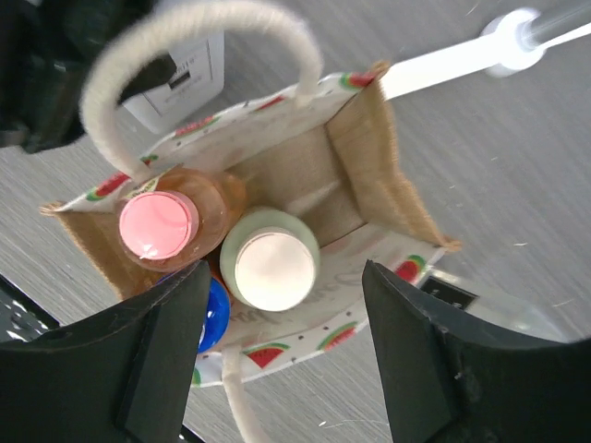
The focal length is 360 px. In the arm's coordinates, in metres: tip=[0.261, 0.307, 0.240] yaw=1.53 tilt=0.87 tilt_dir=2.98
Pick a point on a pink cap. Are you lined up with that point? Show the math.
Pink cap: at (159, 221)
Where the gripper would land if lowered vertically: (271, 254)
Gap right in the image ~ -0.053 m
Gap up in the image ~ 0.020 m
Image right, in the arm's axes = (cos(yaw), sin(yaw)) = (cos(1.53), sin(1.53)) = (0.041, 0.999)
Image up, in the arm's axes = (-sin(yaw), cos(yaw)) = (-0.999, 0.041)
Move = gap right * image right + gap up * image up = -0.053 * (0.041, 0.999) + 0.020 * (-0.999, 0.041) = (-0.022, -0.052) m
New position = tip + move = (0.261, 0.307) + (-0.022, -0.052) = (0.239, 0.255) m
Distance to move = sqrt((-0.022)**2 + (-0.052)**2) = 0.056 m
Lined up (within 0.02 m)? 0.056 >= 0.02, so no
